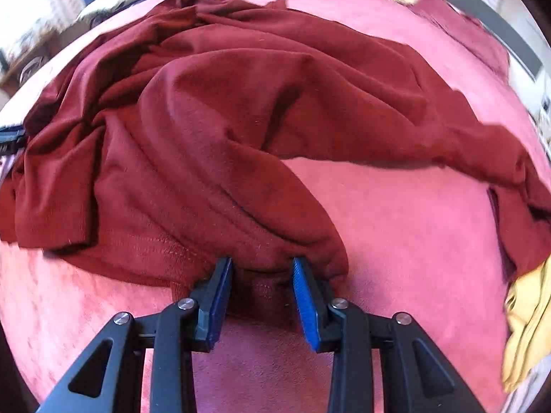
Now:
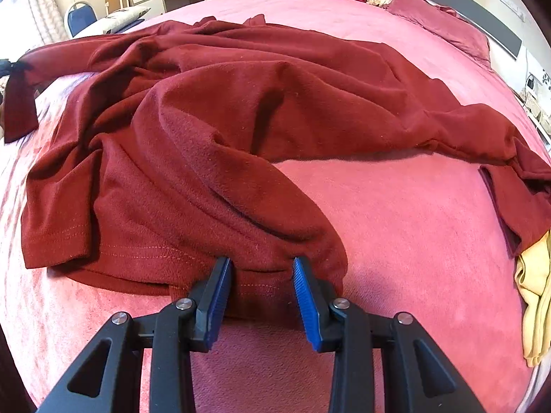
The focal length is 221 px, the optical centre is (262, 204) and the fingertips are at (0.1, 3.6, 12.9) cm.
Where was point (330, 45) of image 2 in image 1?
[353, 40]
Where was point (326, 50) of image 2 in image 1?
[348, 45]
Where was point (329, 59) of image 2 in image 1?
[351, 55]
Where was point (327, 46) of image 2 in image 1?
[350, 40]
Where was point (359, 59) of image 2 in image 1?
[382, 59]
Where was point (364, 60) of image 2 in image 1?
[386, 61]
